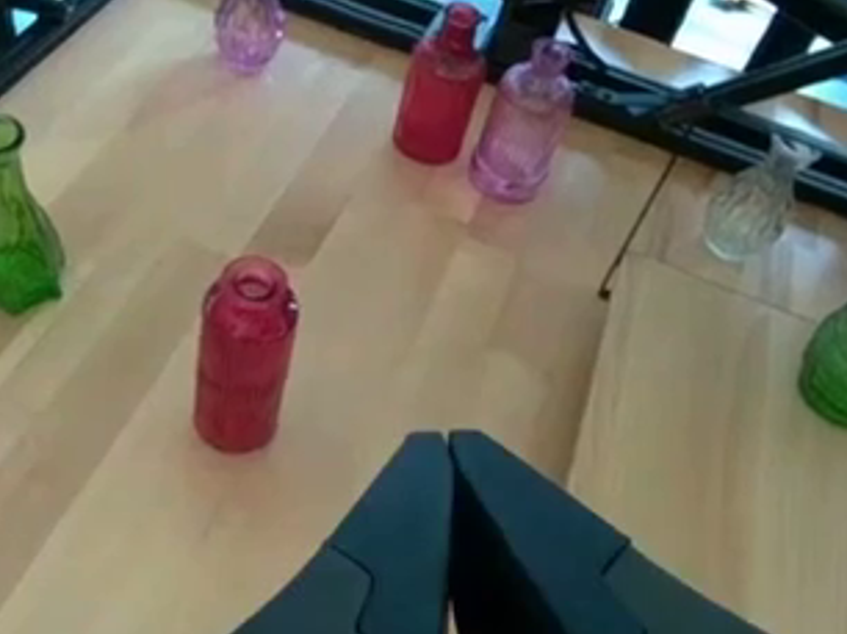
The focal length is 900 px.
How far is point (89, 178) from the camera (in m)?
0.674
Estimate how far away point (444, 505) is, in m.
0.083
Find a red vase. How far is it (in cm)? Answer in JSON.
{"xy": [247, 305], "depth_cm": 46.3}
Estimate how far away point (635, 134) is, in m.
0.821
